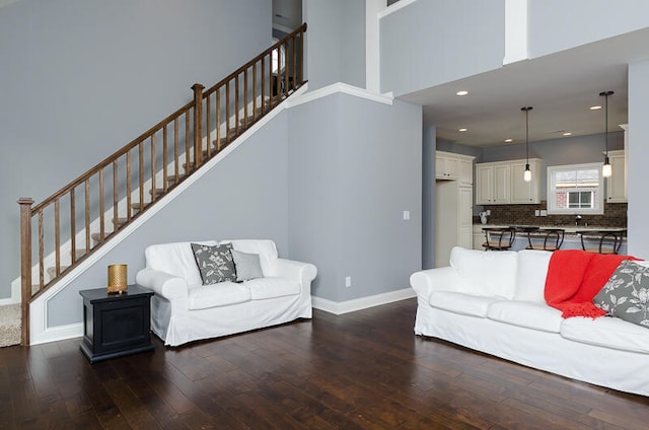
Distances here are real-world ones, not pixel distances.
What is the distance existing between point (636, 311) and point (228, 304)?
333cm

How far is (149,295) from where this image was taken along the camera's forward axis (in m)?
3.74

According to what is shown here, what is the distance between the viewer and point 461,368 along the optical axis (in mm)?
3307

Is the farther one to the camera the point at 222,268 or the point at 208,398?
the point at 222,268

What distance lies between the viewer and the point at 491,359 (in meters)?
3.52

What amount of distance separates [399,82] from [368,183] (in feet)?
4.55

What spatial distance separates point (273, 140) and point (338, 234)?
1.59 metres

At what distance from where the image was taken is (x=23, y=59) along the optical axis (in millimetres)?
4824

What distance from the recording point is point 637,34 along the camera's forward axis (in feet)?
12.1

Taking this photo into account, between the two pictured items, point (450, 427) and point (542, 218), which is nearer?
point (450, 427)

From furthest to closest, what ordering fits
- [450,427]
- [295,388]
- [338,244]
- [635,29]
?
1. [338,244]
2. [635,29]
3. [295,388]
4. [450,427]

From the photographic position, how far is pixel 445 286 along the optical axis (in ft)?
13.9

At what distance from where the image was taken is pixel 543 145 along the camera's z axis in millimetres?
9344

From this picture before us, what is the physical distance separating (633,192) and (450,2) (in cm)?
285

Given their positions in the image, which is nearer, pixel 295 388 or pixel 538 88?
pixel 295 388

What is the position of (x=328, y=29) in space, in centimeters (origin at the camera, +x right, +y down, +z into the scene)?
(5, -265, 603)

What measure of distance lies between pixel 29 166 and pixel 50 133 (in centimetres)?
46

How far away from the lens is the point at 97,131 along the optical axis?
5371 mm

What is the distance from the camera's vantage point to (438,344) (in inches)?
154

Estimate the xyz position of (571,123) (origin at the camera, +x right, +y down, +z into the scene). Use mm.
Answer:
(4389, -1631, 7480)

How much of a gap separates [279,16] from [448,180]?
443 centimetres

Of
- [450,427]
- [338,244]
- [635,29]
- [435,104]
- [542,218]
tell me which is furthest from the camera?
[542,218]

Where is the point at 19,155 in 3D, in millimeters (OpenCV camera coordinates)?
(-3464, -674, 4785)
